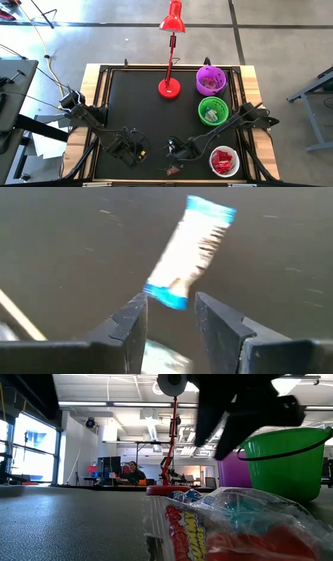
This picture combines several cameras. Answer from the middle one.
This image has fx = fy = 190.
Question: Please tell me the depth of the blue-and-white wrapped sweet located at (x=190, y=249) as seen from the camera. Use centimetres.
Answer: Maybe 16.3 centimetres.

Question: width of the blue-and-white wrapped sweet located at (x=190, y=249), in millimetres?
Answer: Just about 41 millimetres.

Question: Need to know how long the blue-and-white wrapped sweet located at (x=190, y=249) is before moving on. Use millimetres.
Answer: 96 millimetres or so.

